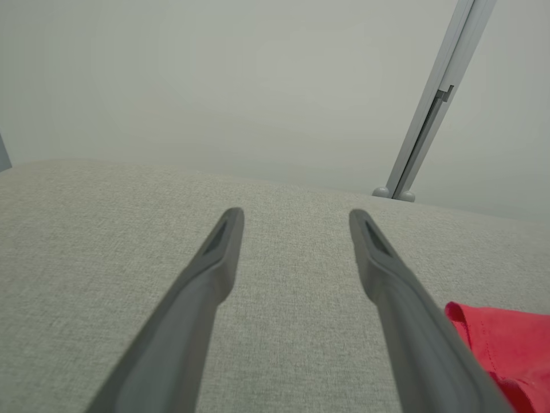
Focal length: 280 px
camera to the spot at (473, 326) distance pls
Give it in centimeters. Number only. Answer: 20.2
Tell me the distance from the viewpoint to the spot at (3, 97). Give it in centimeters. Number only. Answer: 68.2
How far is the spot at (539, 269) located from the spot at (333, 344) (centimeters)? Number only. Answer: 27.3
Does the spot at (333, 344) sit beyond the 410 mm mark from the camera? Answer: no
